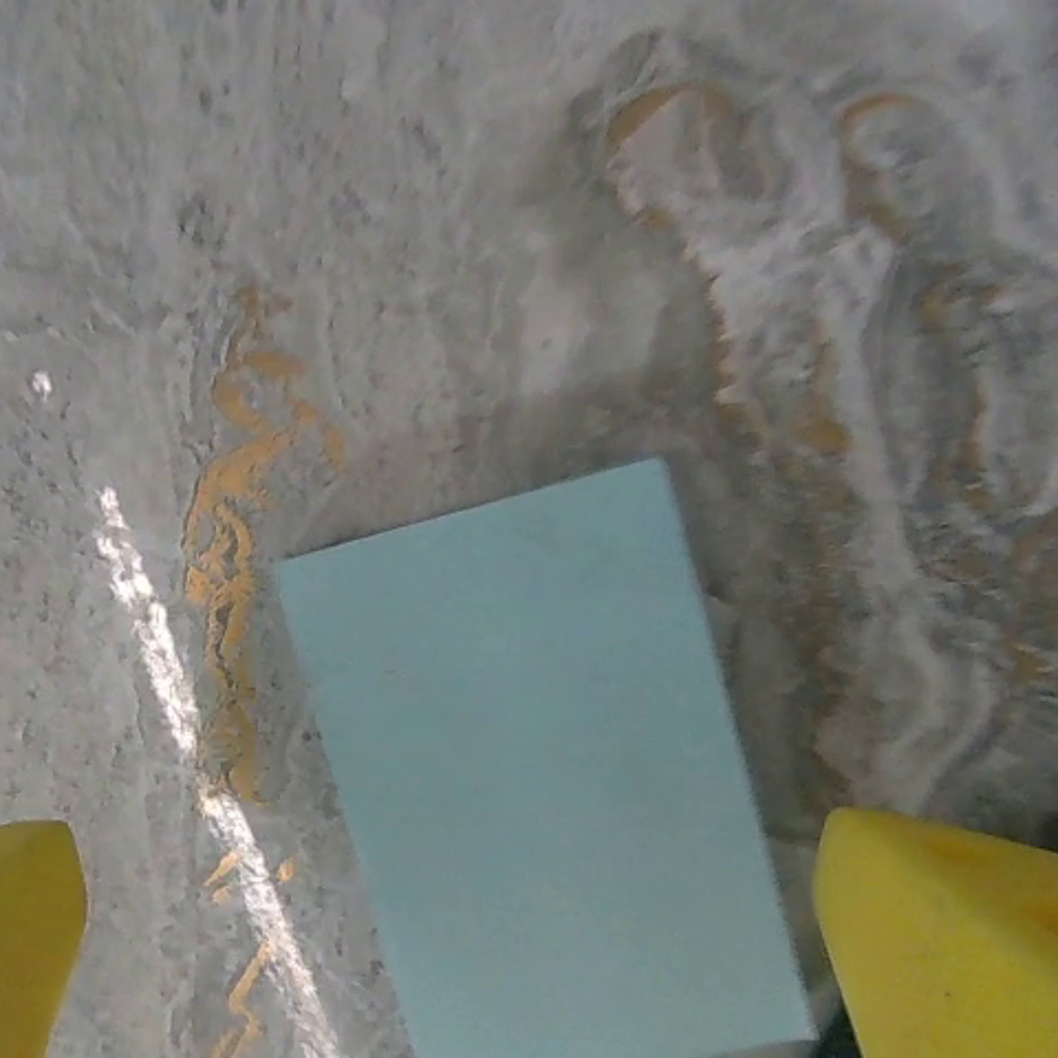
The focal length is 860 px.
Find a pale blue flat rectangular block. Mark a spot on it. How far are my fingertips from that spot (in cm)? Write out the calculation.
Where the fingertips would meet: at (449, 855), depth: about 9.3 cm
Pale blue flat rectangular block: at (536, 772), depth: about 11.5 cm
Forward = object depth - fingertip depth = 11.5 - 9.3 = 2.2 cm
Right of the fingertips: about 1.2 cm
Down from the fingertips: about -0.3 cm
Distance = sqrt(forward^2 + right^2 + down^2) = sqrt(2.2^2 + 1.2^2 + (-0.3)^2) = 2.5 cm
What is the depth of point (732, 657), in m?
0.111
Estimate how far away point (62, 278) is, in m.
0.117
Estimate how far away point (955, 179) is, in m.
0.101
